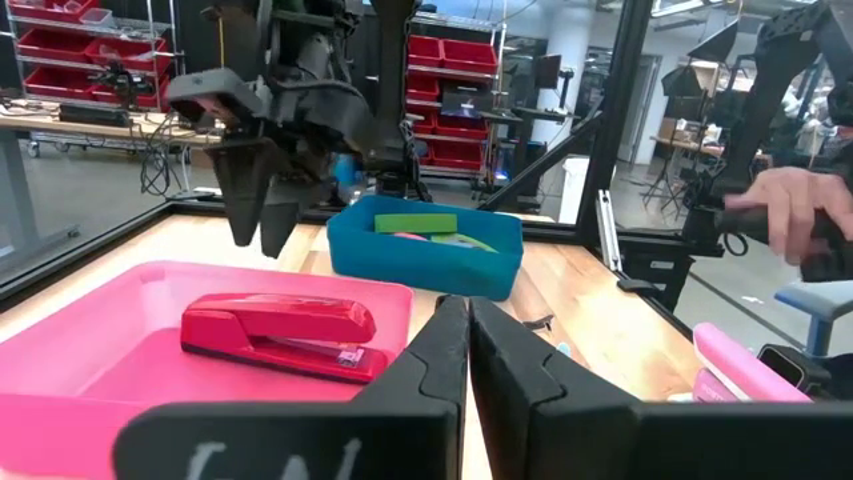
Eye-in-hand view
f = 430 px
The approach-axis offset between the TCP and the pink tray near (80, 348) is 17.9 centimeters.
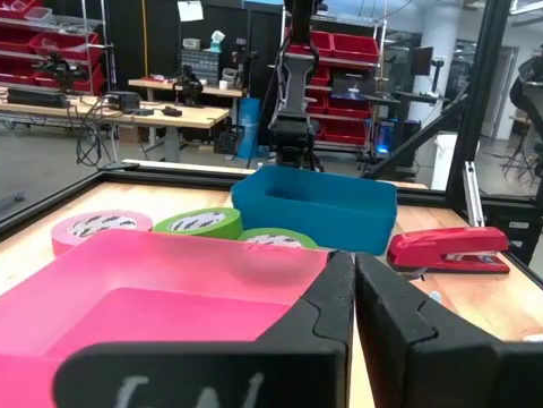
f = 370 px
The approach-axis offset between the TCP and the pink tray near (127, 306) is 21.8 centimeters.
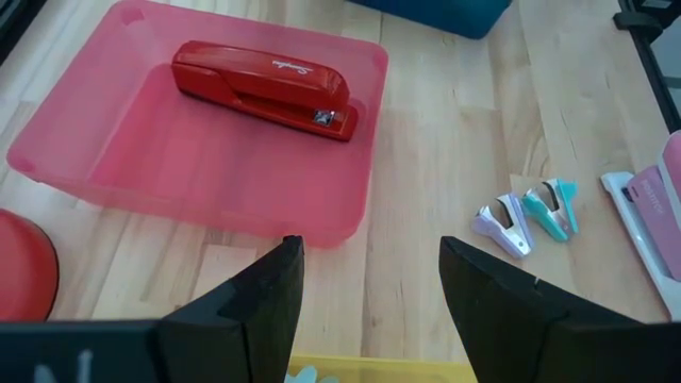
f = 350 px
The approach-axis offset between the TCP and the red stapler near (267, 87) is 22.2 centimeters.
